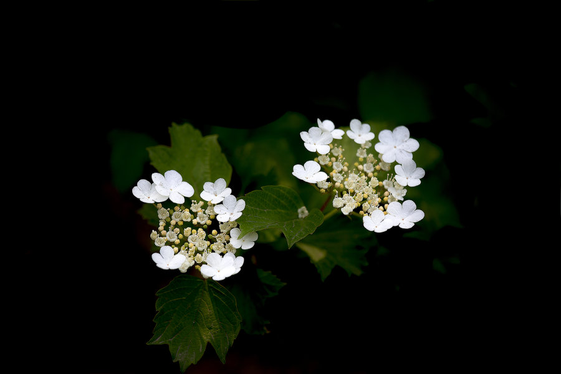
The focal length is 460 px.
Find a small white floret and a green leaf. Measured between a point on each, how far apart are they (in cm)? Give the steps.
Small white floret: at (396, 145), depth ≈ 24.9 cm
Green leaf: at (278, 213), depth ≈ 22.4 cm
Difference across the image ≈ 7.3 cm
Depth difference = 24.9 − 22.4 = 2.5 cm
Total distance = √(difference across the image² + depth difference²) = √(7.3² + 2.5²) = 7.7 cm
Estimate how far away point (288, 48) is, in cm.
35.9
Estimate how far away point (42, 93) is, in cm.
33.9
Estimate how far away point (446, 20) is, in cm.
33.2
